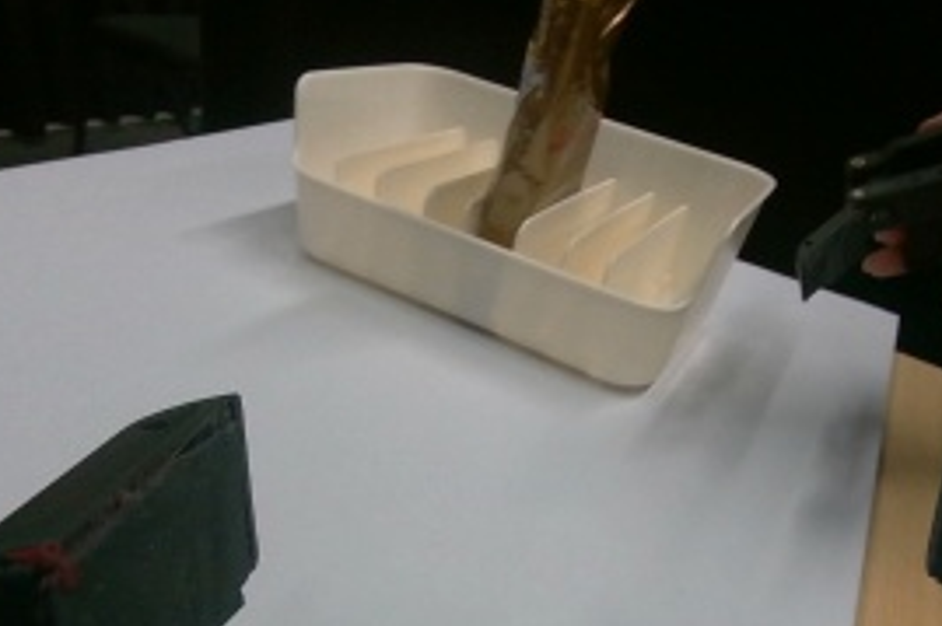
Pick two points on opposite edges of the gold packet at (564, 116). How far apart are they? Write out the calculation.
True size ≈ 4.0 cm
Edges: (521, 103), (598, 126)
Size in pixels = √((598 - 521)² + (126 - 103)²) = 80 px
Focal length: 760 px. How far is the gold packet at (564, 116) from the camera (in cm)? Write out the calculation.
Distance = focal length · true size / size in pixels = 760 · 4.0 / 80 = 38.0 cm
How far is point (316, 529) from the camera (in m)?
0.253
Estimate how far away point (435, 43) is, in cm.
104.6
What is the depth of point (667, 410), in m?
0.365
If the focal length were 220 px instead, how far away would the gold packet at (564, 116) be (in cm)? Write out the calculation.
Distance = focal length · true size / size in pixels = 220 · 4.0 / 80 = 11.0 cm
